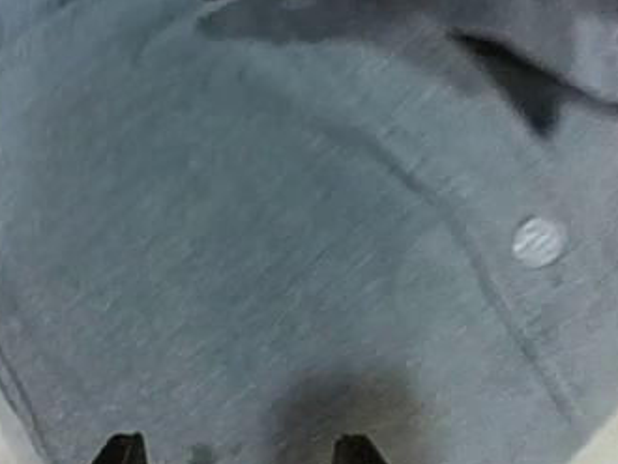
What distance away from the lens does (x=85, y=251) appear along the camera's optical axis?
0.499 feet

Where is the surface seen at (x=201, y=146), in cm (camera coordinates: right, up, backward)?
(-2.7, 2.1, -15.5)

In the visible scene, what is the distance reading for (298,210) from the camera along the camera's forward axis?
0.496 feet

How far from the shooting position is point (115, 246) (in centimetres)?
15.2

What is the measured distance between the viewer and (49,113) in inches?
6.19

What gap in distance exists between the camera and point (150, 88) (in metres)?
0.16

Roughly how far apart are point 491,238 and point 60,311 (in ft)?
0.35

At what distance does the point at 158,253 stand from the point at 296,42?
63mm

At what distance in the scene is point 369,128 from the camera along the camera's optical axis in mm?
149

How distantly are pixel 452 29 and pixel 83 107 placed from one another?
97mm

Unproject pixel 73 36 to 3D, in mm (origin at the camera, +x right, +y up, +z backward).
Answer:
(-65, 53, -161)

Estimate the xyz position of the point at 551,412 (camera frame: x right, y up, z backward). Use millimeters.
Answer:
(62, -47, -152)

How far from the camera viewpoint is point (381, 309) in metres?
0.15

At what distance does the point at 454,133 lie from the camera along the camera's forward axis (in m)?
0.15

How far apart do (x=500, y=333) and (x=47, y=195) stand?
118 millimetres

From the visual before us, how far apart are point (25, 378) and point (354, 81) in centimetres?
11.2

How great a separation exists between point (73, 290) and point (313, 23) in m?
0.09

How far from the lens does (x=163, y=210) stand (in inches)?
6.01
